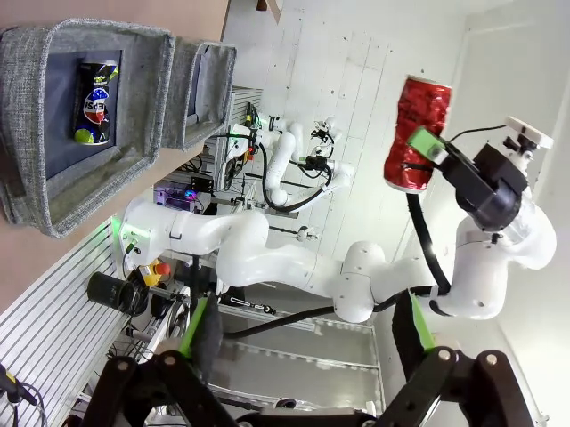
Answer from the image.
The photo places the point at 391,52 at a depth of 3.0 m.
The segment joining the point at 272,108 and the point at 150,165 has a length of 3.2 m.
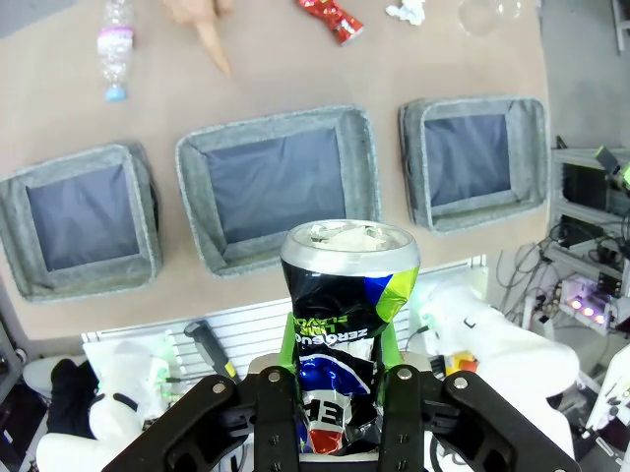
The photo places the point at 350,361 at a depth of 0.1 m.
The segment joining the point at 131,236 and the point at 351,326 has a length of 0.5 m.
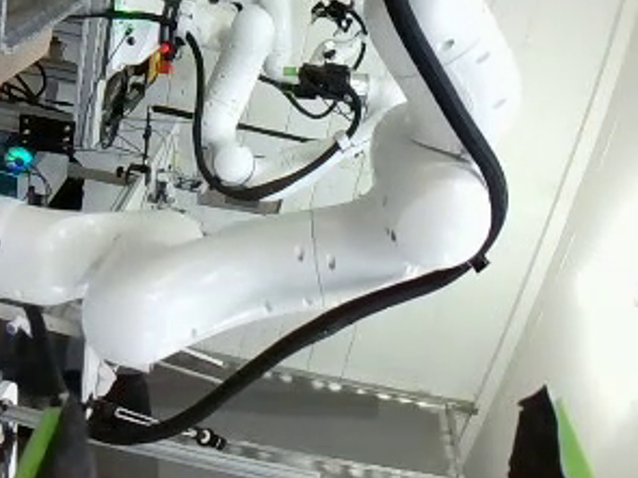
The photo places the point at 409,379 at a depth of 4.5 m.
The segment joining the point at 587,210 and the point at 98,161 has a length of 2.4 m.
